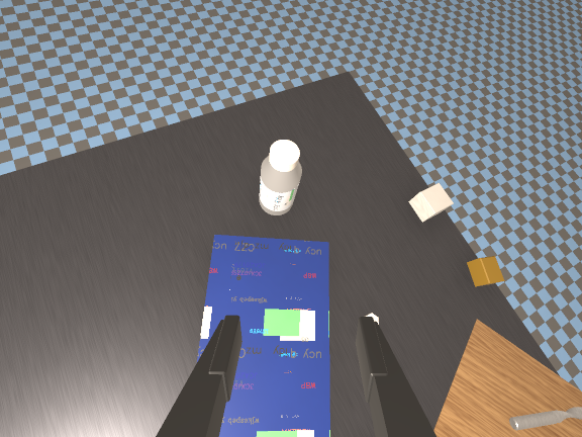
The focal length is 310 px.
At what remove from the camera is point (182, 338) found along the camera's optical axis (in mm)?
347

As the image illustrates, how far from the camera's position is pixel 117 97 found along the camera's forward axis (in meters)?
1.178

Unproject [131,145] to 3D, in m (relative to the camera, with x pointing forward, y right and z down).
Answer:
(0.420, -0.209, -0.098)

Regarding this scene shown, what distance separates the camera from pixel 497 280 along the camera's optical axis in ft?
1.253

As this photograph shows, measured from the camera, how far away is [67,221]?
14.83 inches

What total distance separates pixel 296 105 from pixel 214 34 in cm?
112.2

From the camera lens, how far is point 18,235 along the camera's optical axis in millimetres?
365

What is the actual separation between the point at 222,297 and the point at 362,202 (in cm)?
22.0

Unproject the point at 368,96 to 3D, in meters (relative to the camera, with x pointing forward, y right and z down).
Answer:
(1.330, 0.339, -0.533)

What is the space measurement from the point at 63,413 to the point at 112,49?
1.363 meters

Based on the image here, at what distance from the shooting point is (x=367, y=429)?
0.336 meters

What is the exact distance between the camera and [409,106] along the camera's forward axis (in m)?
1.338

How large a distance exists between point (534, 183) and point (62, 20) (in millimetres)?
2049

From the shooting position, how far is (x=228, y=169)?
424 mm
